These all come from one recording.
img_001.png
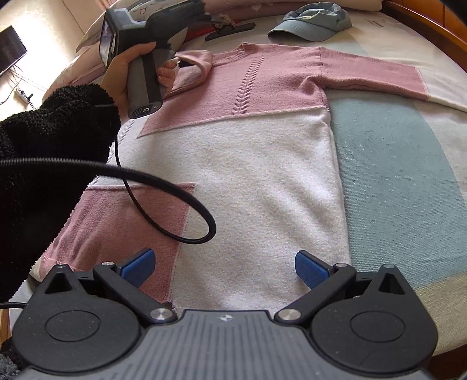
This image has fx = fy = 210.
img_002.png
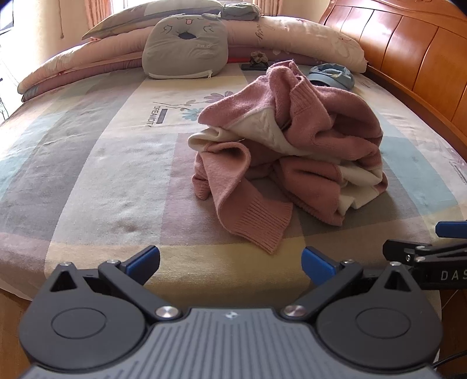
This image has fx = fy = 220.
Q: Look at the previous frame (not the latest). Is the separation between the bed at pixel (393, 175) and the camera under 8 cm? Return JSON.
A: {"answer": false}
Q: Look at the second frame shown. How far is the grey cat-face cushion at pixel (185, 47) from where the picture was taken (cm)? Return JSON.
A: {"answer_cm": 61}
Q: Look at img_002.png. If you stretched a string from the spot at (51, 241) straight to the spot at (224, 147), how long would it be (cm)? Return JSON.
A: {"answer_cm": 28}
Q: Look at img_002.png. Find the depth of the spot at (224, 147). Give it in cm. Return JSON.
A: {"answer_cm": 25}
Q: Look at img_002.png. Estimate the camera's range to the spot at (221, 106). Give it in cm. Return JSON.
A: {"answer_cm": 25}
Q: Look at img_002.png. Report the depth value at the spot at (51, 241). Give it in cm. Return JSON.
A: {"answer_cm": 23}
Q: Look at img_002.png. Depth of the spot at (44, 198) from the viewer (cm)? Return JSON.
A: {"answer_cm": 27}
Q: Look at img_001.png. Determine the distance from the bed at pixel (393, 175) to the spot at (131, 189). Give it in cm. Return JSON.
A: {"answer_cm": 30}
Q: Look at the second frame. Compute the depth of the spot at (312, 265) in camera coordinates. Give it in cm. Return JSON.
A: {"answer_cm": 12}
